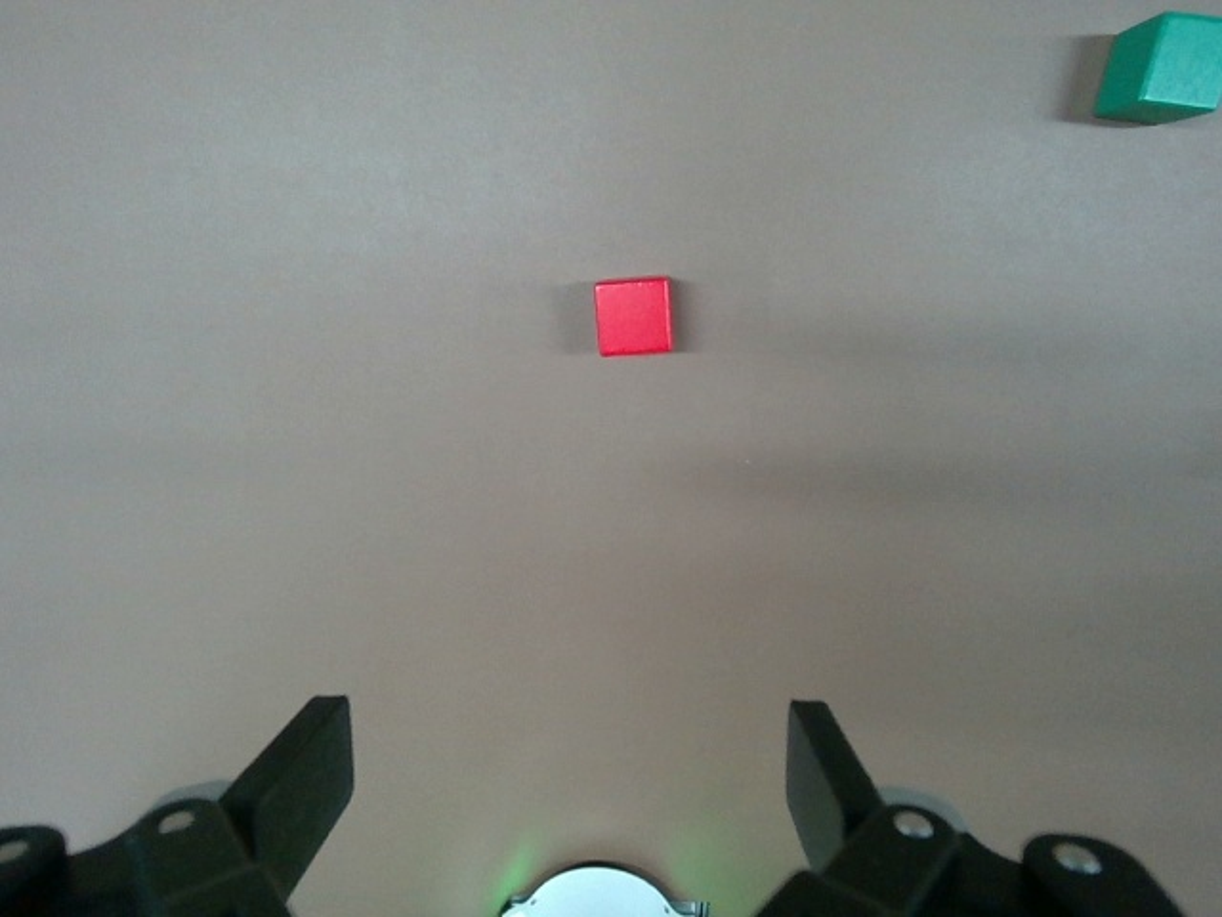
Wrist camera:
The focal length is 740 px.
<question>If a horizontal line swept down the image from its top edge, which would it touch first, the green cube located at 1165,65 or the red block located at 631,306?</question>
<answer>The green cube.</answer>
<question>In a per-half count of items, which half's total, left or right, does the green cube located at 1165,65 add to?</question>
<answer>Right.</answer>
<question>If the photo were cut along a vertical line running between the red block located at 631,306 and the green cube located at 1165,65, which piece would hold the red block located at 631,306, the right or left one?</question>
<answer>Left.</answer>
